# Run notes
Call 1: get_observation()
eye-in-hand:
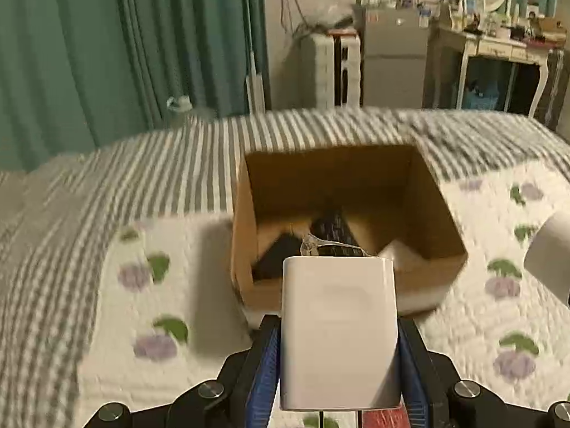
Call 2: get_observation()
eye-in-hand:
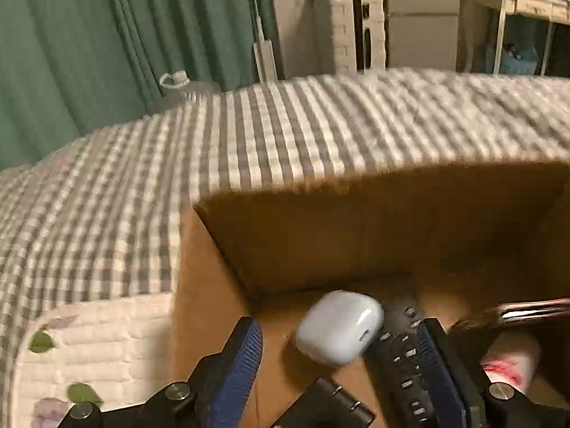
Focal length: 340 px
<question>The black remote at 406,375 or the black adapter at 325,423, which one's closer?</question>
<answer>the black adapter</answer>
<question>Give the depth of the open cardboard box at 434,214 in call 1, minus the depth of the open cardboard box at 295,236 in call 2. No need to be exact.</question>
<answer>20 centimeters</answer>
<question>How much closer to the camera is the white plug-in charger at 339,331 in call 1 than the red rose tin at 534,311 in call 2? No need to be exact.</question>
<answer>6 centimeters</answer>
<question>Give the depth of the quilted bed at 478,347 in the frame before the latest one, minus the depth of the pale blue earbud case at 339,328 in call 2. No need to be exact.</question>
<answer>16 centimeters</answer>
